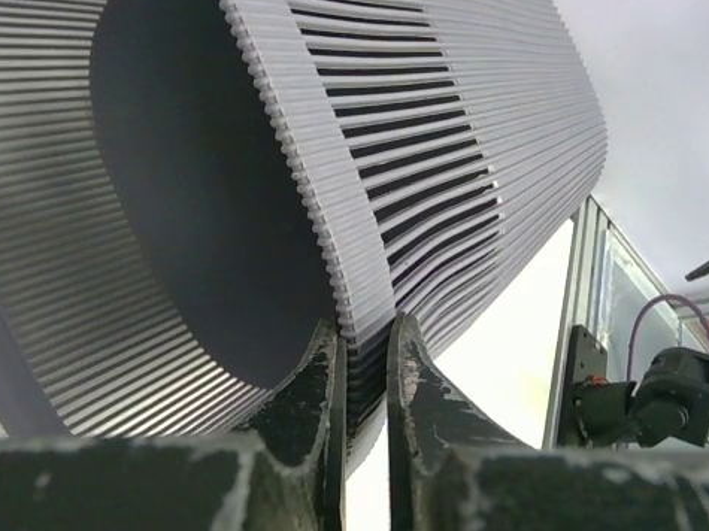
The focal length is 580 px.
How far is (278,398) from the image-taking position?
0.299 ft

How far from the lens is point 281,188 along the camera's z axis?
24.4 centimetres

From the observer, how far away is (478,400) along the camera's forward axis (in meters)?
0.528

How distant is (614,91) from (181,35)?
57.3cm

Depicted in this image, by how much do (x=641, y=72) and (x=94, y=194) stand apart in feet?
1.941

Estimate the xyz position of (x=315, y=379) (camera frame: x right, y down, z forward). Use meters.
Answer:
(-0.006, 0.019, 0.099)

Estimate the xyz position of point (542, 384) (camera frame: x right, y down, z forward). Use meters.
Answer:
(0.197, 0.124, 0.606)

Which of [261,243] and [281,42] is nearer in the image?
[281,42]

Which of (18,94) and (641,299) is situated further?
(641,299)

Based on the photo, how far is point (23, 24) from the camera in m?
0.230

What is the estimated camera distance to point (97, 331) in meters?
0.254

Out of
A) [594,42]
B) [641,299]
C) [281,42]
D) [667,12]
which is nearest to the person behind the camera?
[281,42]

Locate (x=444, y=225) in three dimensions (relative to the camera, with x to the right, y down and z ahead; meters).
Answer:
(0.024, -0.011, 0.155)

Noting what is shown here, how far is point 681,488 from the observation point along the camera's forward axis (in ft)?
0.105

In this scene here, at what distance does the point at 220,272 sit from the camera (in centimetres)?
25.8

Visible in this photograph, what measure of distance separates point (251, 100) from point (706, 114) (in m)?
0.603

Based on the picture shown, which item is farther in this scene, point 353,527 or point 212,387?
point 353,527

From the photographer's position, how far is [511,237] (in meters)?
0.187

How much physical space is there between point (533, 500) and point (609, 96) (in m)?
0.717

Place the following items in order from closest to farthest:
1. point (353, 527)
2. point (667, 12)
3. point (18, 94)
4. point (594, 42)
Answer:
point (18, 94)
point (353, 527)
point (667, 12)
point (594, 42)

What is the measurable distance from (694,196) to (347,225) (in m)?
0.756

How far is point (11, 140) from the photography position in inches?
9.30

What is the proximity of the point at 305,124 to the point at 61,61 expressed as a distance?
17.2cm
